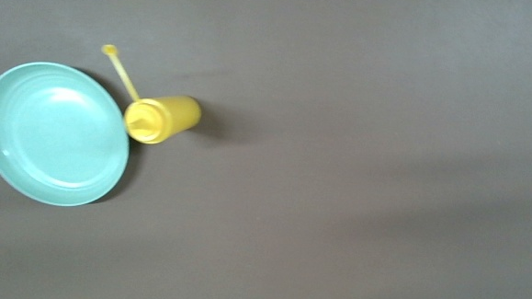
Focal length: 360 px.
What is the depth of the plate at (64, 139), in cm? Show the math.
Actual size ≈ 19.6 cm
Edge pixels: (64, 65), (64, 205)
Apparent size = 205 - 65 = 140 px
Depth = focal length · actual size / apparent size = 360 · 19.6 / 140 = 50.4 cm
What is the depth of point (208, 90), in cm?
49.9
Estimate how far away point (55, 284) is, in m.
0.57
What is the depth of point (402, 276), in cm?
58.0
